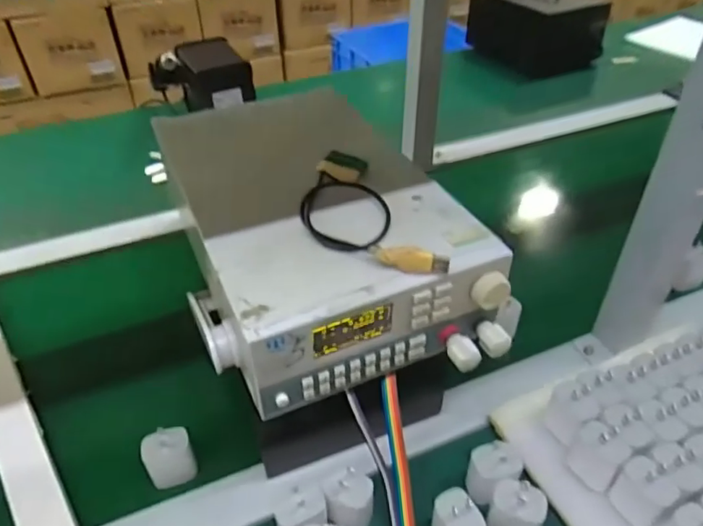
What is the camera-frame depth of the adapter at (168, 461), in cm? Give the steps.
Opposite edges: (157, 427), (176, 486)
Physical size across the line of sight: about 5.6 cm
Size in the image = sqrt((176 - 157)^2 + (486 - 427)^2) = 62 px
Focal length: about 550 px
Depth = focal length * physical size / size in the image = 550 * 5.6 / 62 = 49.7 cm
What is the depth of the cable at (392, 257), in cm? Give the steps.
Opposite edges: (330, 151), (436, 274)
Physical size across the line of sight: about 13.6 cm
Size in the image = sqrt((436 - 330)^2 + (274 - 151)^2) = 162 px
Depth = focal length * physical size / size in the image = 550 * 13.6 / 162 = 46.2 cm
